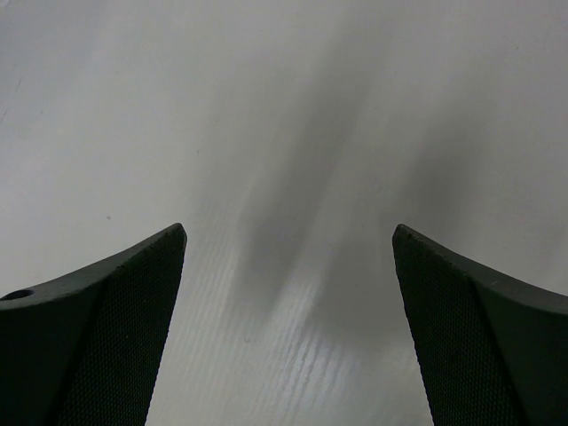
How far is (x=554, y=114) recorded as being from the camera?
162mm

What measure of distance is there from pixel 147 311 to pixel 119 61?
19.2 centimetres

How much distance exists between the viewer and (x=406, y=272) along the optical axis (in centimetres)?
13.7

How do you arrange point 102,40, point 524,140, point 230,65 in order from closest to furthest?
point 524,140 < point 230,65 < point 102,40

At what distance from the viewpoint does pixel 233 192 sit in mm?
201

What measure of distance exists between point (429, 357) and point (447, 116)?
11.9 cm

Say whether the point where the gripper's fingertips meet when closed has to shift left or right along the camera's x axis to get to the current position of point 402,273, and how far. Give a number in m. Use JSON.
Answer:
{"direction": "right", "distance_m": 0.048}

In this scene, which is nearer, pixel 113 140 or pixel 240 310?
pixel 240 310

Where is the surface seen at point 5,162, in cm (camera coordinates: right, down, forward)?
(-20.8, -3.9, 25.3)

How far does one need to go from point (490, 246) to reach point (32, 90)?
31.6 centimetres

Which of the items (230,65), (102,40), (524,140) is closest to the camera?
(524,140)

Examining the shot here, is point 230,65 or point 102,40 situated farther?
point 102,40

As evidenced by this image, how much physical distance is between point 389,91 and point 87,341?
17.2cm

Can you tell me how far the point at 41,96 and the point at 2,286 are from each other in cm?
13.9

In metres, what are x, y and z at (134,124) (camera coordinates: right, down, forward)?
(-0.100, -0.059, 0.225)

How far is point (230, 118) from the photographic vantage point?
206 mm

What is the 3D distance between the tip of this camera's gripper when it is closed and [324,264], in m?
0.040

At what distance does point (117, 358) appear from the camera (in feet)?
0.316

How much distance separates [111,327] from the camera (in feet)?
0.304

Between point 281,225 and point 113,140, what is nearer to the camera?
point 281,225

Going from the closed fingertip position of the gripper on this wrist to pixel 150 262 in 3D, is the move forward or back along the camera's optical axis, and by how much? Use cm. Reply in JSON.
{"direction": "back", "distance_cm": 2.8}

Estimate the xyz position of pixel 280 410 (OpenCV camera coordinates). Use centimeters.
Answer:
(-0.4, 10.3, 18.1)

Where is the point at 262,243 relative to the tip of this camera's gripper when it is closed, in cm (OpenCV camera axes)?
(-1.3, -0.1, 4.4)

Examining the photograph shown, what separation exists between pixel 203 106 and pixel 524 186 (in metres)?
0.178

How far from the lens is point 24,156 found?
0.815 feet

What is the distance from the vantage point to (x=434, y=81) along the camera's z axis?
17.7 cm

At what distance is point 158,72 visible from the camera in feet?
0.734
